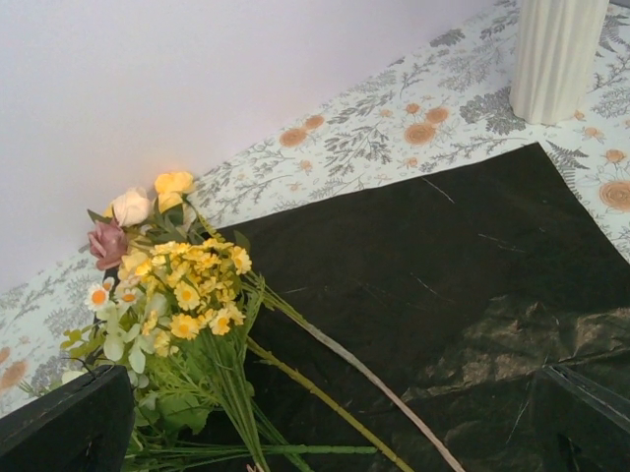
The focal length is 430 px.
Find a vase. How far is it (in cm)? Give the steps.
Position in the image: (561, 24)
Edge pixels: (516, 55), (592, 64)
Apparent size = √((592 − 516)² + (64 − 55)²) = 77 px
Actual size ≈ 7.9 cm
Distance = focal length × actual size / apparent size = 430 × 7.9 / 77 = 44.1 cm
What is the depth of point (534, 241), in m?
0.42
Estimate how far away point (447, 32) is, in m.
0.68
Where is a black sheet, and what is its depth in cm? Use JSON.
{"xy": [454, 269], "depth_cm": 42.4}
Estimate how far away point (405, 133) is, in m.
0.57
